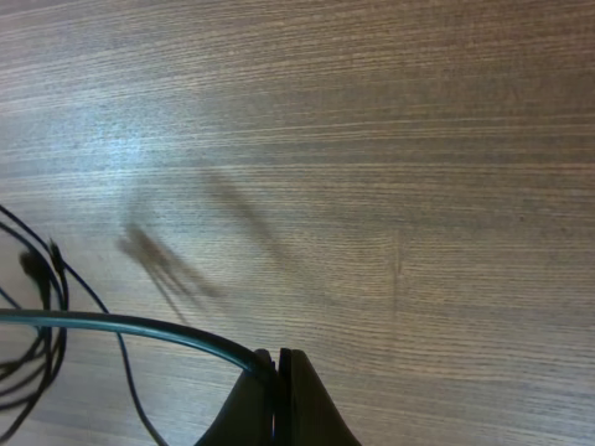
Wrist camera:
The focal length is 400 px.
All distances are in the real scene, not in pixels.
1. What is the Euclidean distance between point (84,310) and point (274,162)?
Approximately 8.4 in.
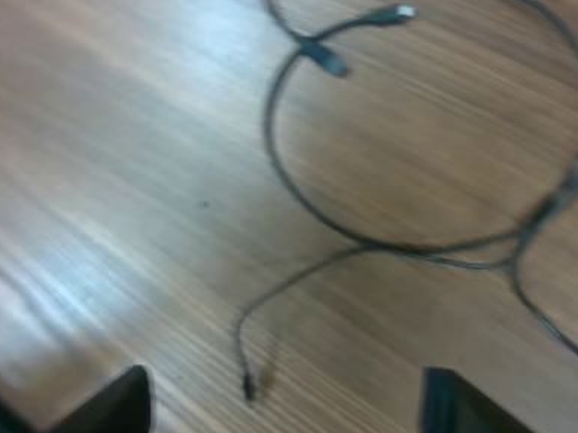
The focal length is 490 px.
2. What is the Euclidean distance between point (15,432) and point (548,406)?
Approximately 18.7 in.
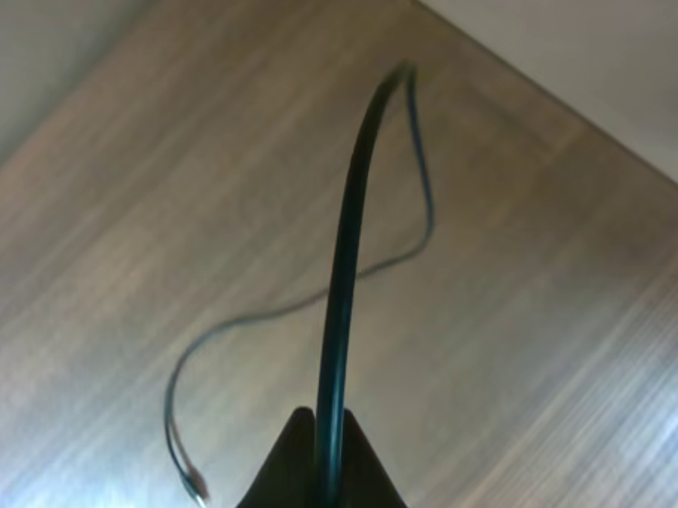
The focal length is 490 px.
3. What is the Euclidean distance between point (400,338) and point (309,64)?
Approximately 10.1 in.
